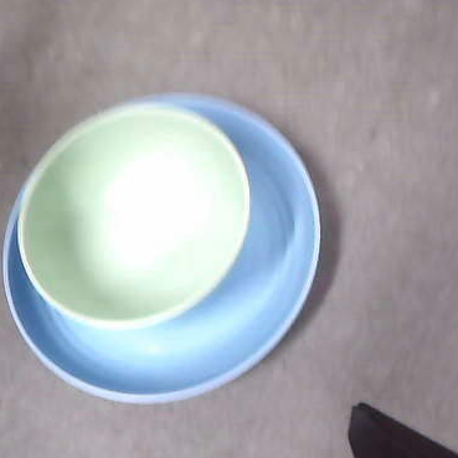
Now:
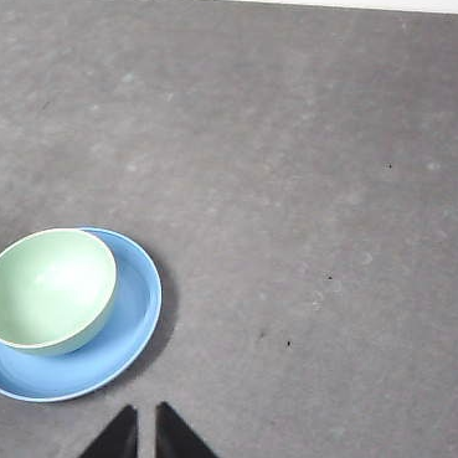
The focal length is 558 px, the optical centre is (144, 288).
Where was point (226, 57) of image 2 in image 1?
out of view
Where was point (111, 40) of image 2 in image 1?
out of view
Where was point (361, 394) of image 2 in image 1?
[417, 315]
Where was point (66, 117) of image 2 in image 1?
out of view
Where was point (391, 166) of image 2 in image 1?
out of view
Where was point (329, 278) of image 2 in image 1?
[372, 134]
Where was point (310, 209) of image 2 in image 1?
[345, 20]
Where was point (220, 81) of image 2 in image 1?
out of view
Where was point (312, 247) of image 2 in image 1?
[346, 84]
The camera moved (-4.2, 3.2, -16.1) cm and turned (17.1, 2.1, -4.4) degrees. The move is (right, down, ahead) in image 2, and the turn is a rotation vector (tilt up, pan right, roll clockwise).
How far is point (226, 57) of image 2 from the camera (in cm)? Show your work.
Match in image 1: out of view, so can't triangulate
Depth ≈ 75.7 cm
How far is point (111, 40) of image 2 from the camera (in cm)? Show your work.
Match in image 1: out of view, so can't triangulate
Depth ≈ 83.8 cm
